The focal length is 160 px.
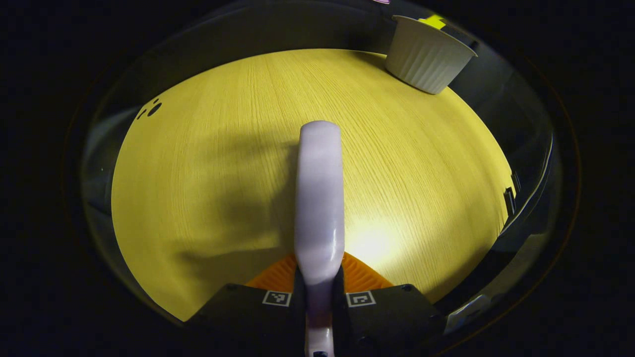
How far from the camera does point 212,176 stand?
0.156 meters

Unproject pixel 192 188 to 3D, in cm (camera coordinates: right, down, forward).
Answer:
(-15.3, 0.8, 15.0)

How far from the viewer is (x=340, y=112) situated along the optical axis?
196 millimetres

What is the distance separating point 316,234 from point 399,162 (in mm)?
151

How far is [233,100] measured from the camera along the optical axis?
0.189m

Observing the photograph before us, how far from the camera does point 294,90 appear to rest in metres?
0.202

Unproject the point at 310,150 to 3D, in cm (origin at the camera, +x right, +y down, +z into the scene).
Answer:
(-0.5, -2.7, 11.7)

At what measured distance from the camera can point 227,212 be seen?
147 mm

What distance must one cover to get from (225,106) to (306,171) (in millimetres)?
193

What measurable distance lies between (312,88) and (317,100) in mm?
38

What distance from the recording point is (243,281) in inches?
4.90

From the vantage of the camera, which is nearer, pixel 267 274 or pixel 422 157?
pixel 267 274

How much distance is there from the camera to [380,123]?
0.198m

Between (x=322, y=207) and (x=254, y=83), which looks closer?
(x=322, y=207)

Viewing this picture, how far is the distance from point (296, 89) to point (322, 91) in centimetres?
4.0

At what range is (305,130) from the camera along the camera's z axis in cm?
12.5

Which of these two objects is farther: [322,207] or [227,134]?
[227,134]

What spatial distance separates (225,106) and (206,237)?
207 mm

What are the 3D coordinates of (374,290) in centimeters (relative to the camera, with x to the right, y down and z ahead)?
(3.3, 7.1, 6.7)

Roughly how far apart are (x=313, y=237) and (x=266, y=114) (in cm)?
17.7

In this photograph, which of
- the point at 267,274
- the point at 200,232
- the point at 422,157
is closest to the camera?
the point at 267,274

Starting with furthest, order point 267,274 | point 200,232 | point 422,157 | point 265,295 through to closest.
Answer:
point 422,157
point 200,232
point 267,274
point 265,295

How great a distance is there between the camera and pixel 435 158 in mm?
190
